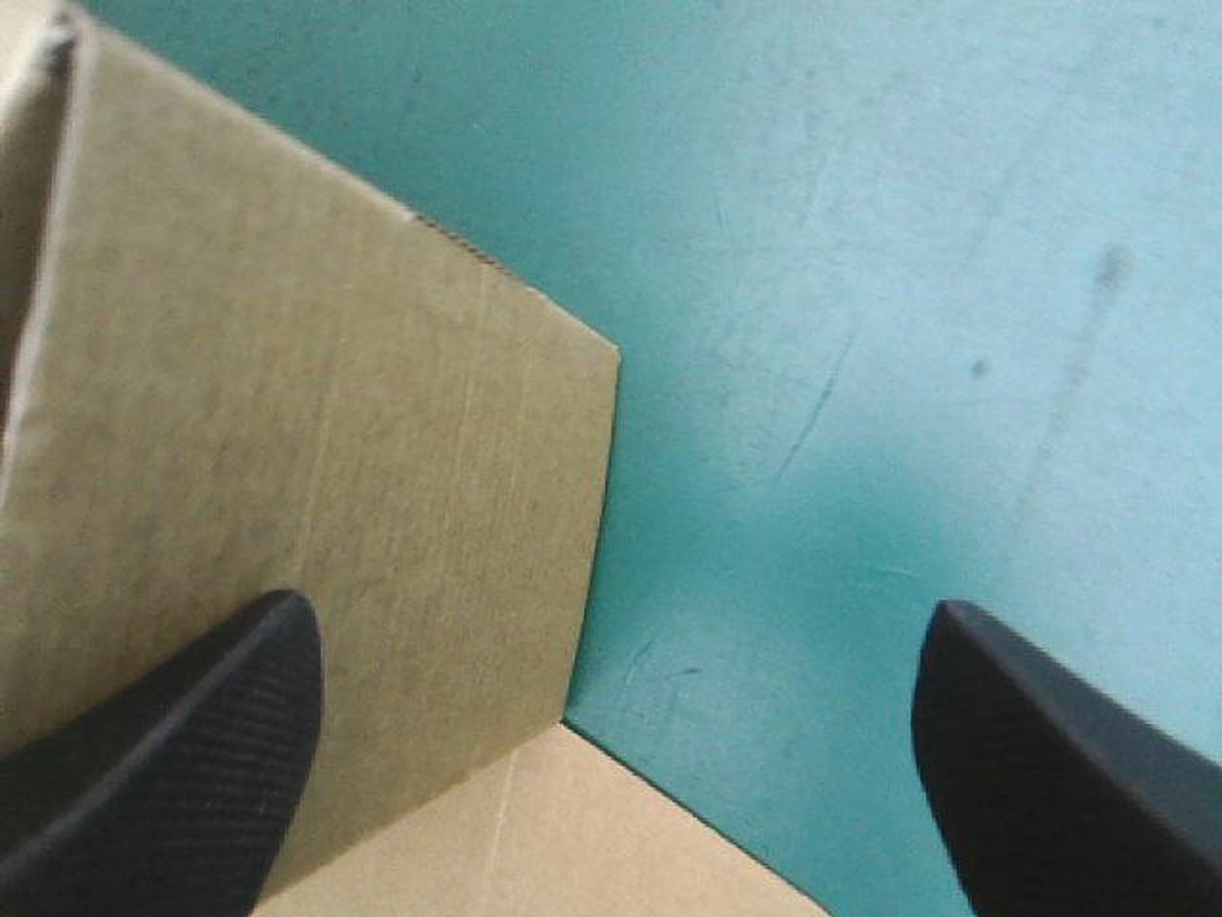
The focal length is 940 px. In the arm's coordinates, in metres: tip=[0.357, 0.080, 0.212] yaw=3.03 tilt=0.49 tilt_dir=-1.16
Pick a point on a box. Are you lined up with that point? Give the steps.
Box: pixel (273, 383)
Going straight down, the gripper lands at: (739, 566)
Gap right in the picture ≈ -0.041 m
Gap up in the picture ≈ 0.035 m
Picture right, in the arm's axes = (cos(yaw), sin(yaw)) = (cos(3.03), sin(3.03)) = (-0.994, 0.111)
Picture up, in the arm's axes = (-sin(yaw), cos(yaw)) = (-0.111, -0.994)
Move = gap right × picture right + gap up × picture up = -0.041 × (-0.994, 0.111) + 0.035 × (-0.111, -0.994) = (0.037, -0.039) m
Target = tip + move = (0.357, 0.080) + (0.037, -0.039) = (0.394, 0.041) m
Length of the move = √(0.037² + (-0.039)²) = 0.054 m
Lined up (within 0.02 m)? 0.054 ≥ 0.02, so no
